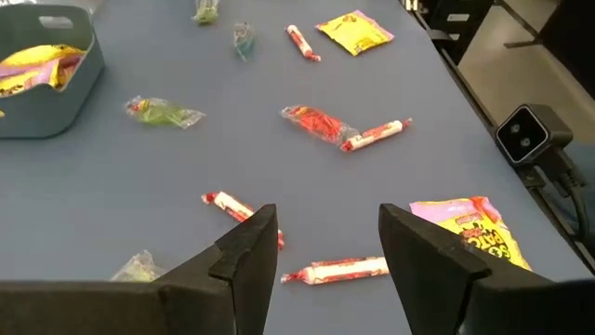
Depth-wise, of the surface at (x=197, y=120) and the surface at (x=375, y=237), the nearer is the surface at (x=375, y=237).
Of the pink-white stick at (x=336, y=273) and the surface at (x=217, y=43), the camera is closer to the pink-white stick at (x=336, y=273).
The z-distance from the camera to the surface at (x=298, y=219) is 252 mm.
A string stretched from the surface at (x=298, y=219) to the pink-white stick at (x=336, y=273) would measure 55 mm.
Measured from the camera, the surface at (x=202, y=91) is 341 mm away.
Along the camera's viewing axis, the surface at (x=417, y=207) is 257 mm out.
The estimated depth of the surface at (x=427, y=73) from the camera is 385 mm.
